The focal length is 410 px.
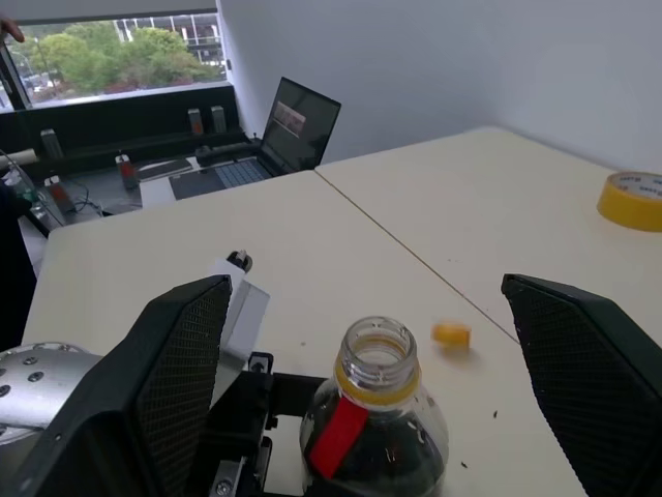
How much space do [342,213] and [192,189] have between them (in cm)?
55.9

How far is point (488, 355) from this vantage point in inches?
13.16

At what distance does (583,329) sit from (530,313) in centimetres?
2.0

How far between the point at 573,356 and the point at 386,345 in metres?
0.10

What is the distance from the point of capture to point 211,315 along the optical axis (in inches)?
3.50

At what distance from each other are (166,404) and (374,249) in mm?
424

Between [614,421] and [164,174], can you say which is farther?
[164,174]

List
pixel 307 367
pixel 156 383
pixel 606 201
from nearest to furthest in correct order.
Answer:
1. pixel 156 383
2. pixel 307 367
3. pixel 606 201

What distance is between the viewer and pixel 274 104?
41.87 inches

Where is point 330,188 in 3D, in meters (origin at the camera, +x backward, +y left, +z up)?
(-0.629, -0.003, 0.091)

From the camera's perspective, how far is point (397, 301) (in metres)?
0.40

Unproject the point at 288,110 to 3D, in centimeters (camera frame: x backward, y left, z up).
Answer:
(-100.5, 10.1, 34.2)

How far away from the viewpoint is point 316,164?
2.918ft

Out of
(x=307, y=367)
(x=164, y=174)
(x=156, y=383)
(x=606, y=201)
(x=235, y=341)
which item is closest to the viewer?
(x=156, y=383)

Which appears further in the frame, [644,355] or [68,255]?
[68,255]

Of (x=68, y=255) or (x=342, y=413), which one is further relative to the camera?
(x=68, y=255)

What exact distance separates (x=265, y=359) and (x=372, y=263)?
0.26 meters

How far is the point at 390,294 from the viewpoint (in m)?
0.41

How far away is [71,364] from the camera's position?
167 millimetres

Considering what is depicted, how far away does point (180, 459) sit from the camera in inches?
2.74

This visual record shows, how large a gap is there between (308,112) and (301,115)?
2.9cm

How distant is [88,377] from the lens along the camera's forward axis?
2.36 inches

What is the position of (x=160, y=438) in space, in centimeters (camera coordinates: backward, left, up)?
(-6.3, 2.6, -3.0)
